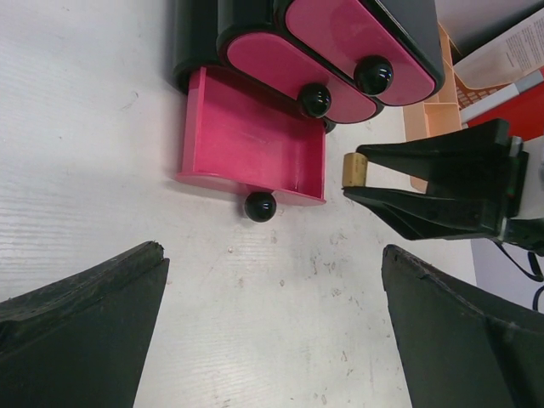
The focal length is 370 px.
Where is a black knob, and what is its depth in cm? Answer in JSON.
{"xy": [372, 72], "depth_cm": 27.6}
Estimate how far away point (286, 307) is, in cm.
39.3
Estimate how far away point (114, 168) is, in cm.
27.7
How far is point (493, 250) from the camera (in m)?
0.96
